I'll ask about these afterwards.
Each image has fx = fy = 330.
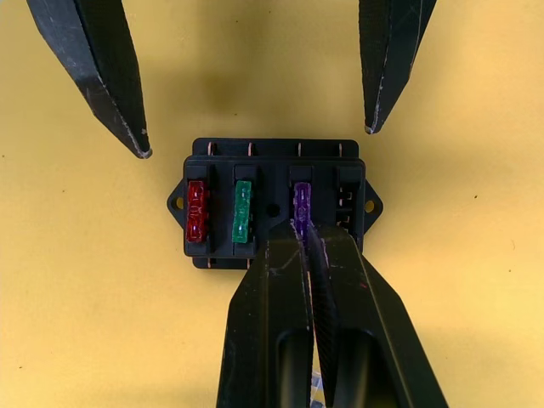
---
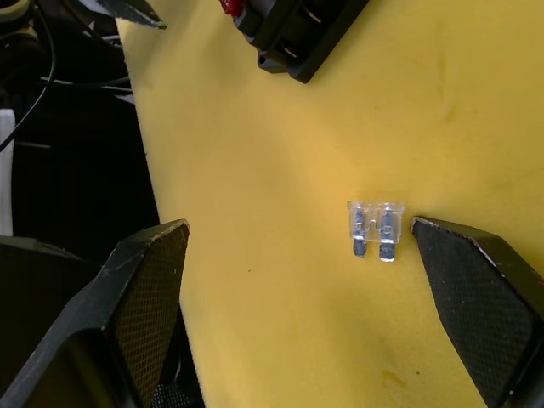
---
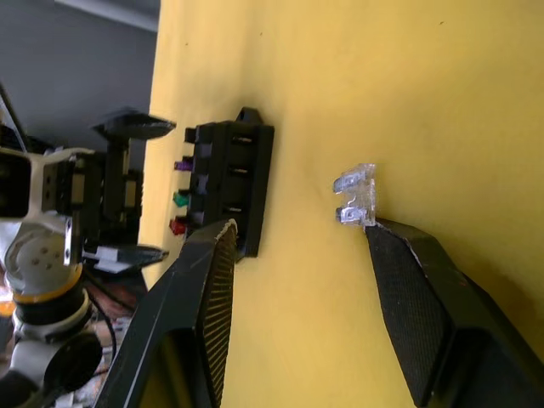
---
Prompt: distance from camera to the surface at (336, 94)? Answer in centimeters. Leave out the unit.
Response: 12.1

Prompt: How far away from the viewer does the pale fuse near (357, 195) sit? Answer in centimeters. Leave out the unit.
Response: 9.9

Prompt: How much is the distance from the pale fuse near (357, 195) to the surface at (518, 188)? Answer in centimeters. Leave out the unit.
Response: 4.0

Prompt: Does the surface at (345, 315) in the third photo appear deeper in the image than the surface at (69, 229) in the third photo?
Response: no

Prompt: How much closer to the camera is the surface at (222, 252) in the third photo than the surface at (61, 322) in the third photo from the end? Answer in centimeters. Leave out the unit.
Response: 6.1

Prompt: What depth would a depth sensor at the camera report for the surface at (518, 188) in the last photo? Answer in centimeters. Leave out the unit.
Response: 6.9

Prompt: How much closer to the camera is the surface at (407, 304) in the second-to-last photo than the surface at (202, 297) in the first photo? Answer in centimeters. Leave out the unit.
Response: 4.3

